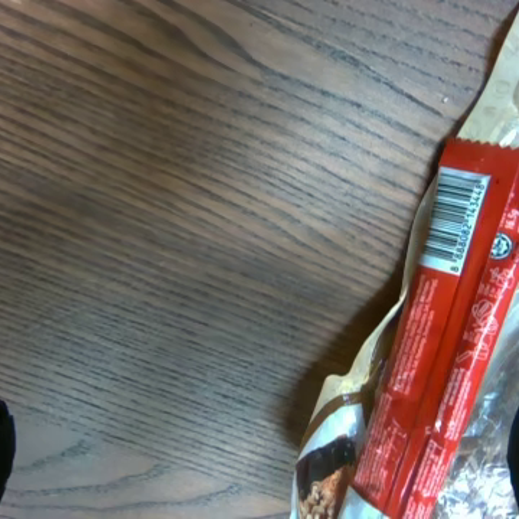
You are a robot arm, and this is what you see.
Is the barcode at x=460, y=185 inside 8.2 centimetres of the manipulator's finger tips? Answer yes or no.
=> No
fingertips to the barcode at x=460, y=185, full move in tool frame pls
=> 6.6 centimetres right, then 2.8 centimetres up, then 7.4 centimetres forward
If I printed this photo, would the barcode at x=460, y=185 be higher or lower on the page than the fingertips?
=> Higher
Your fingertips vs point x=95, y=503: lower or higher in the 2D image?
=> Higher
